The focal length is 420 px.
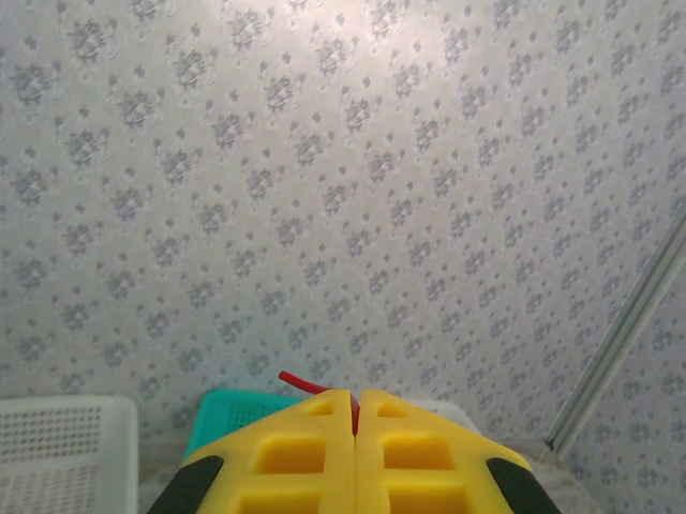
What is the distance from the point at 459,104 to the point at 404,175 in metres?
0.134

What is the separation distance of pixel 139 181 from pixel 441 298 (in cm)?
53.8

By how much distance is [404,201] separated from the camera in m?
0.686

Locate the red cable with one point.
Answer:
(302, 383)

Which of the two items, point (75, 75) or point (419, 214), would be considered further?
point (419, 214)

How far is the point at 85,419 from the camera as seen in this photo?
0.650 metres

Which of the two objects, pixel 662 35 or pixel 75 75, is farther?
pixel 662 35

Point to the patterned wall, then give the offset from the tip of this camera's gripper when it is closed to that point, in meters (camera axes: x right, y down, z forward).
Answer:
(343, 161), offset (-0.008, -0.180, 0.541)

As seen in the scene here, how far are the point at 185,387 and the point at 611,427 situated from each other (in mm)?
916

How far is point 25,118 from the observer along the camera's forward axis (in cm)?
51.2

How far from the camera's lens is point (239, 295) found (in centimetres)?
68.3

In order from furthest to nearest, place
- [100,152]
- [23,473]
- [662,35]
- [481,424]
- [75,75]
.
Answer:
[481,424] → [662,35] → [23,473] → [100,152] → [75,75]

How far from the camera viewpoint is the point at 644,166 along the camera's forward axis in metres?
0.776

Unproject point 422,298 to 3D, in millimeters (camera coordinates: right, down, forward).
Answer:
(137, 75, 777)

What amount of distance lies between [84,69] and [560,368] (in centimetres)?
104.5

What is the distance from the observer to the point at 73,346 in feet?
2.133

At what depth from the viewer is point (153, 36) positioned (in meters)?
0.510

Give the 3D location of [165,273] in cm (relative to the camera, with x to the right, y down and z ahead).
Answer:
(-27.8, 2.4, 63.8)

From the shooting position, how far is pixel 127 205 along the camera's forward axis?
0.583 meters
